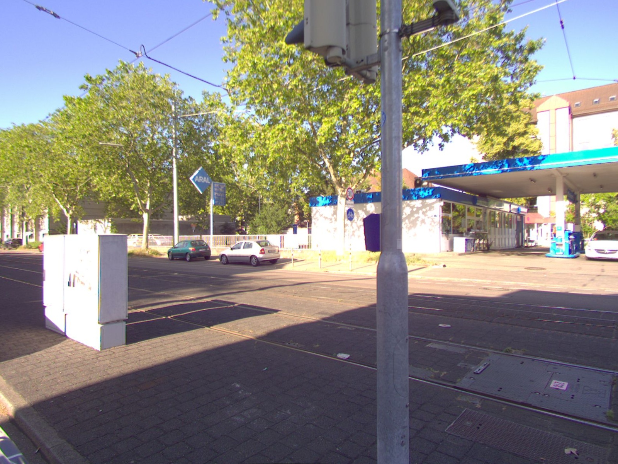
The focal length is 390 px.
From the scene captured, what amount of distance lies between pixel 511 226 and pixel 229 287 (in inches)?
1384

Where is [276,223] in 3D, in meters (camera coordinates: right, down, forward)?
(-2.69, -0.70, 31.40)

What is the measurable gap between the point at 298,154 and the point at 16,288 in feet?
53.7

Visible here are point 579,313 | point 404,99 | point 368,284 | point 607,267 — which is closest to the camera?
point 404,99

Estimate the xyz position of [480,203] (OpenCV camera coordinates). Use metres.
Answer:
(12.55, -1.99, 28.98)

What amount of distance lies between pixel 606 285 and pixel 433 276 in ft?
17.2

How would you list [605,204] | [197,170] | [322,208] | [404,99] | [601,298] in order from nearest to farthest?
[404,99]
[601,298]
[322,208]
[197,170]
[605,204]

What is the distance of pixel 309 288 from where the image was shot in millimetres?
10115

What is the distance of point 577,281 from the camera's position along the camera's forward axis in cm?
1296

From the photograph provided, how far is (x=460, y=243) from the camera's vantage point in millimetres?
24040

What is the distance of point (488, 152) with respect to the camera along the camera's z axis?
170 ft

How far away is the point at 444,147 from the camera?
2124 centimetres

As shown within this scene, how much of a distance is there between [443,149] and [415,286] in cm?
1201

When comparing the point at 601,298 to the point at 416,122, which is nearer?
the point at 416,122

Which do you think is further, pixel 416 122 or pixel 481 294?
pixel 481 294

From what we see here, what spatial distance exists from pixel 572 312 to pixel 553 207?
5162 cm

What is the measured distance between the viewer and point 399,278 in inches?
594

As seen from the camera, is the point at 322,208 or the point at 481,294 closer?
the point at 481,294

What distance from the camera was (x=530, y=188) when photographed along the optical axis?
92.6ft

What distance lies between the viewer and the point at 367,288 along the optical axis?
10.3m

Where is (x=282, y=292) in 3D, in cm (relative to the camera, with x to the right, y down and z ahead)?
(-66, 146, 959)

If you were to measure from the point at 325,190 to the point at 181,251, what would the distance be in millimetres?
36899

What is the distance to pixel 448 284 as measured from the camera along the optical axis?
1232cm
